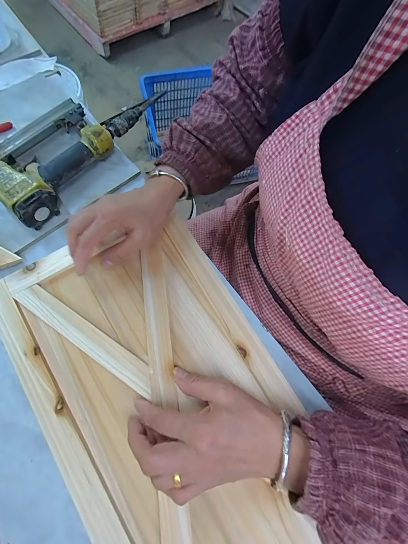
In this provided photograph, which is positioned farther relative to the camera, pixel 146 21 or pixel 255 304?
pixel 146 21

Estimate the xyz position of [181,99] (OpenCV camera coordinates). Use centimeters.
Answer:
(-11.3, -82.4, 115.8)

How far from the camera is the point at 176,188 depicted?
0.29 metres

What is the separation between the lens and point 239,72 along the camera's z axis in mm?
269

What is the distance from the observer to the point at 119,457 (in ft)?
0.84

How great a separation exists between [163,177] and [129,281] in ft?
0.43

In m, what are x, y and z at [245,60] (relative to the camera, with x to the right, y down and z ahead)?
(0.044, -0.235, 0.274)

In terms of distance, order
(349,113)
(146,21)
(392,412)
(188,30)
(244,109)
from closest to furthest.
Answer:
(349,113), (244,109), (392,412), (146,21), (188,30)

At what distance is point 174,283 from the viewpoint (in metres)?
0.32

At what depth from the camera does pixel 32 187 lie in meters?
0.28

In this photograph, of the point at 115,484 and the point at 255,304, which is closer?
the point at 115,484

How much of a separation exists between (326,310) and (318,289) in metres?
0.02

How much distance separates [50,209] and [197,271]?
21.1 cm

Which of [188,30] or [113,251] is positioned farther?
[188,30]

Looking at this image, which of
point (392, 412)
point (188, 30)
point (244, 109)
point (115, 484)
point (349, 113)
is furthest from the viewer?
point (188, 30)

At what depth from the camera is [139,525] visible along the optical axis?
0.24m

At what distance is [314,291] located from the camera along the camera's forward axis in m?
0.21

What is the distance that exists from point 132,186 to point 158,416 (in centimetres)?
30.7

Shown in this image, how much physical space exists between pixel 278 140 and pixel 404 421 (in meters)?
0.34

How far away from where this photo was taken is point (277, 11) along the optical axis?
0.751ft

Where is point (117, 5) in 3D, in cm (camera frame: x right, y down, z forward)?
(-47.3, -145.5, 125.2)

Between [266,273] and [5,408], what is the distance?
331 mm

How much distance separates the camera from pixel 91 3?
1.20m
